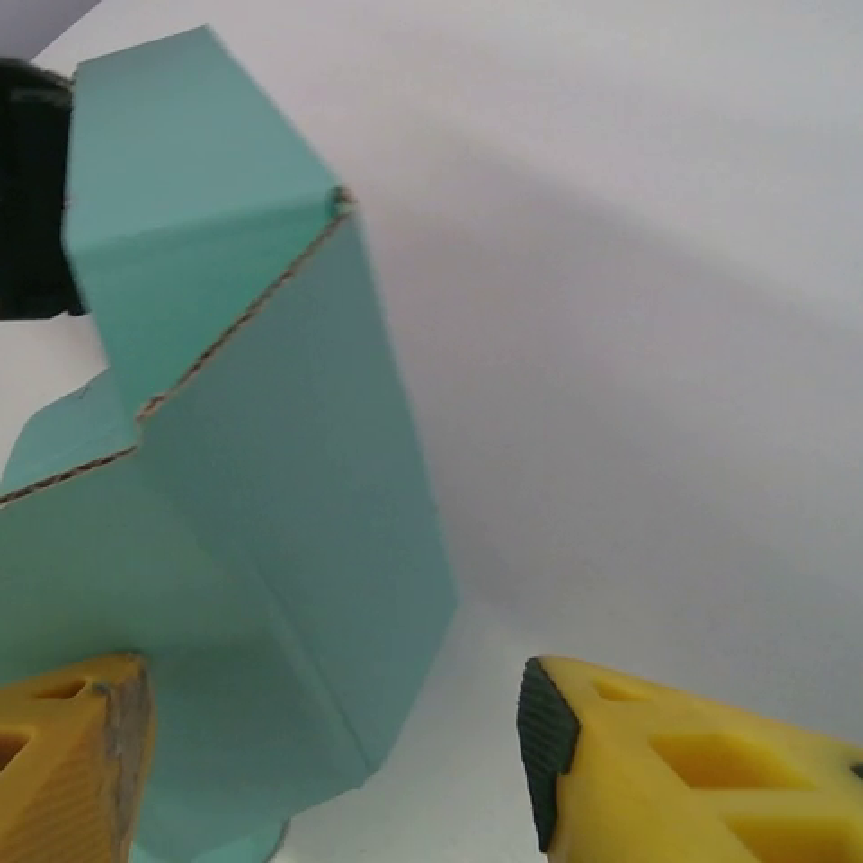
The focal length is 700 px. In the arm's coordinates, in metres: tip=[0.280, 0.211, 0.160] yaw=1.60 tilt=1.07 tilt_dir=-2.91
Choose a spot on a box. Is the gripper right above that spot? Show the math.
Box: at (240, 542)
Spot straight below the gripper: (504, 800)
Error right in the image ≈ -0.007 m
Error up in the image ≈ 0.015 m
Image right, in the arm's axes = (cos(yaw), sin(yaw)) = (cos(1.60), sin(1.60)) = (-0.029, 1.000)
Image up, in the arm's axes = (-sin(yaw), cos(yaw)) = (-1.000, -0.029)
Move = error right × image right + error up × image up = -0.007 × (-0.029, 1.000) + 0.015 × (-1.000, -0.029) = (-0.015, -0.007) m
Target = tip + move = (0.280, 0.211) + (-0.015, -0.007) = (0.265, 0.204) m
Length of the move = √((-0.015)² + (-0.007)²) = 0.017 m
Lined up (within 0.02 m)? 0.017 < 0.02, so yes
